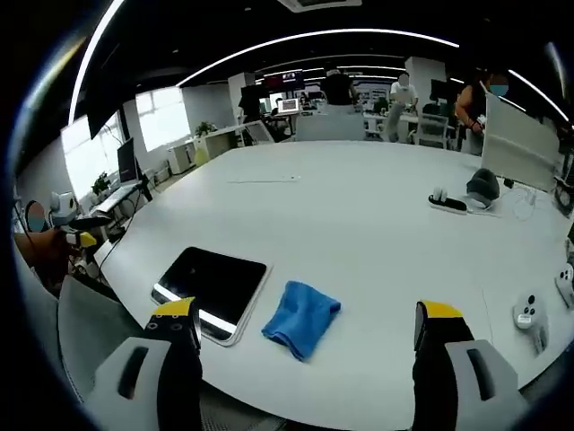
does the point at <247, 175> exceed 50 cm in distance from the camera Yes.
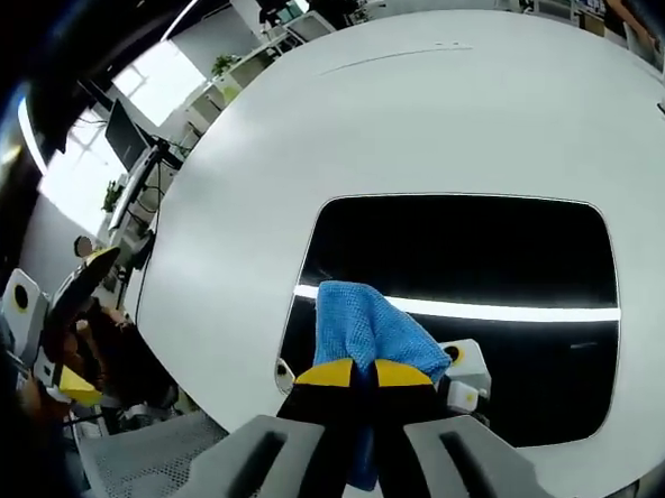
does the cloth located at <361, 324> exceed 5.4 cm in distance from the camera Yes.
